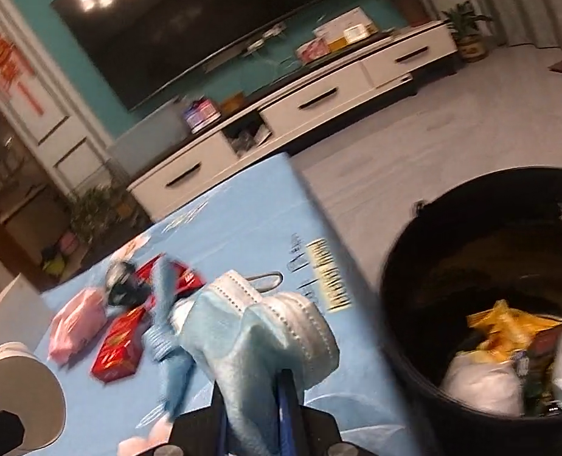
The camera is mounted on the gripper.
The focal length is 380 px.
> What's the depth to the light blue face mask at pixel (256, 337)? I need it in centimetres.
About 10.8 cm
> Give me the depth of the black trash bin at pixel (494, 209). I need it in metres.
About 0.282 m
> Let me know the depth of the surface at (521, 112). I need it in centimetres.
About 122.9 cm
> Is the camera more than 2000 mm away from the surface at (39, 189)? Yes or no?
Yes
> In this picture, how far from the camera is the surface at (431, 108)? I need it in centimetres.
About 167.8 cm
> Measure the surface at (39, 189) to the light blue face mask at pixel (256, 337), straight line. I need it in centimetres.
About 423.2 cm
